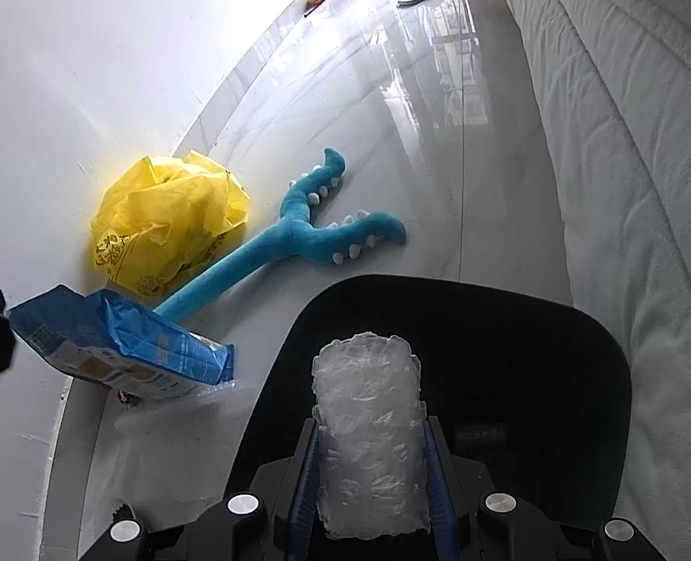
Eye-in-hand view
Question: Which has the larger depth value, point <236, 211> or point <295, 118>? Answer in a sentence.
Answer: Of point <236, 211> and point <295, 118>, the camera is farther from point <295, 118>.

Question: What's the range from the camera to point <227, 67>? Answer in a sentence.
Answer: The depth of point <227, 67> is 44.6 inches.

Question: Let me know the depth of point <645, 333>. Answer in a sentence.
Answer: Along the camera's viewing axis, point <645, 333> is 5.5 inches out.

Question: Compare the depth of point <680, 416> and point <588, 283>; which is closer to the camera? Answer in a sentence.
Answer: Weighing point <680, 416> against point <588, 283> for camera distance, the nearer is point <680, 416>.

